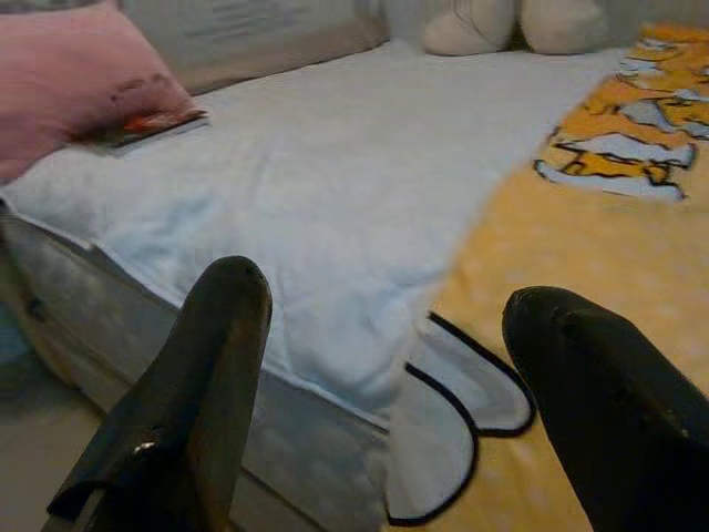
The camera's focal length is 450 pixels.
### distance camera point <571, 313>
(in millimeters)
Depth: 81 millimeters.

### In the actual world, point <464, 22> is how far from point <170, 238> in millimeters?
Approximately 1028 millimeters.

### Any idea how far point <571, 313> is from point <280, 334> in millimeters?
About 321 millimeters, straight-line.

### Let me check the distance from point <86, 307> to point <427, 370>. (in millimeters)
Around 571 millimeters.

### Please tell me the depth of point <170, 238> as seen from the camera. (in millimeters)
Roughly 502 millimeters from the viewpoint.

### Verify: point <464, 22> has smaller depth from the camera than point <628, 340>. (Y/N)
N

